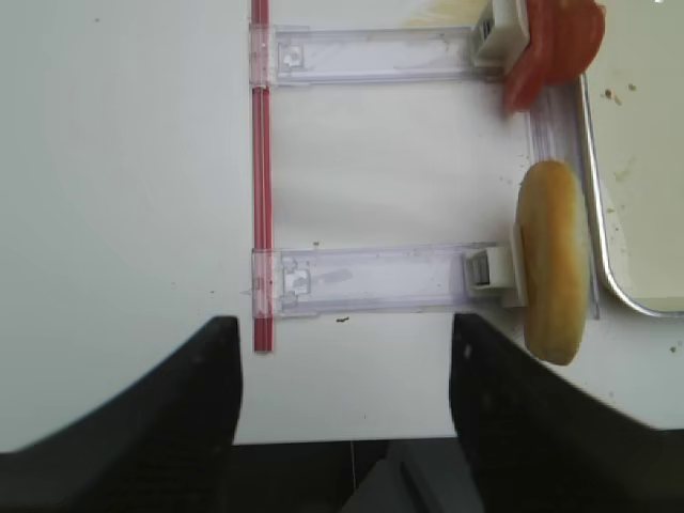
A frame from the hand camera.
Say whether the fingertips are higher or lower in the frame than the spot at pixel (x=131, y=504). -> Higher
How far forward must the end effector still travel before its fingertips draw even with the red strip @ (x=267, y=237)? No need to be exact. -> 7 inches
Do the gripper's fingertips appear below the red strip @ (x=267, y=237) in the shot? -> Yes
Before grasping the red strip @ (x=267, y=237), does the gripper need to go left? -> Yes
